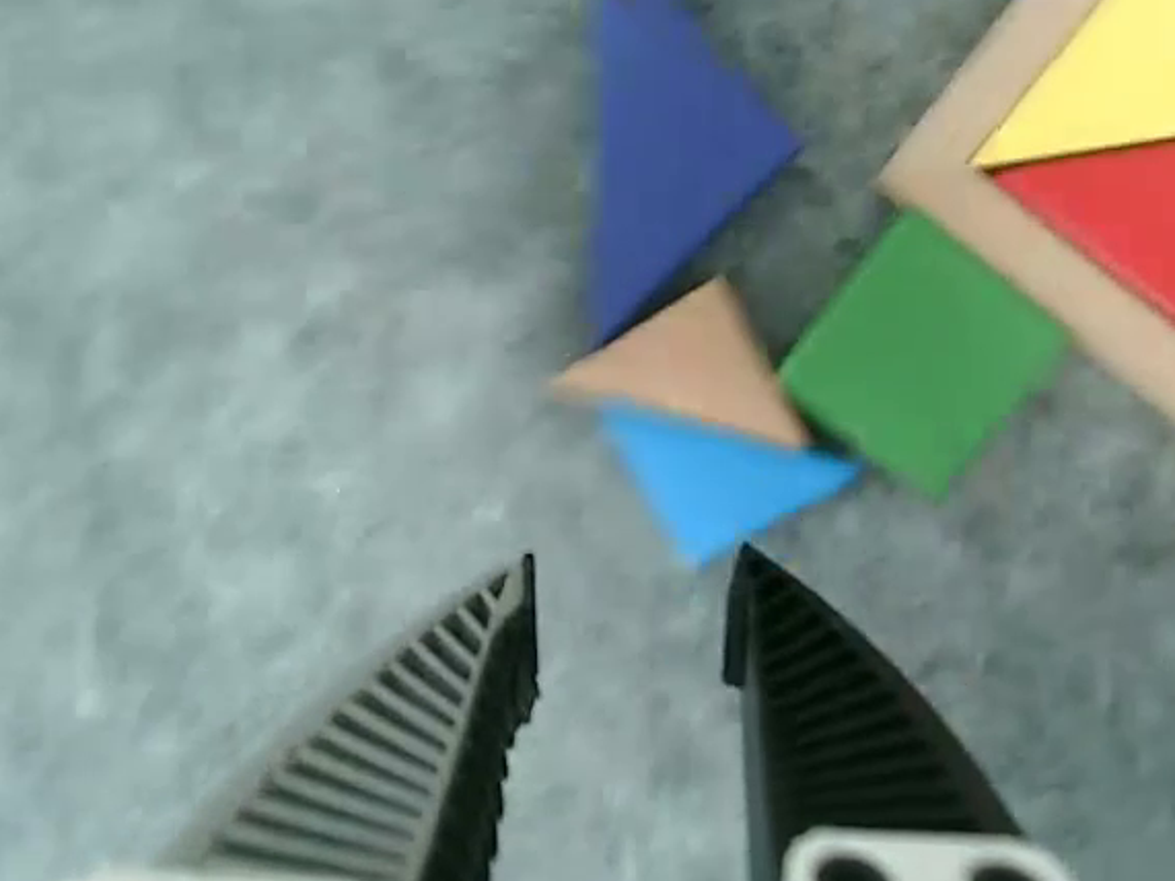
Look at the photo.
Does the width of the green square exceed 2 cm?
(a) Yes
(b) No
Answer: a
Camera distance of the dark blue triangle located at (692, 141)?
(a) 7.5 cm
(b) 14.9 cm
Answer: b
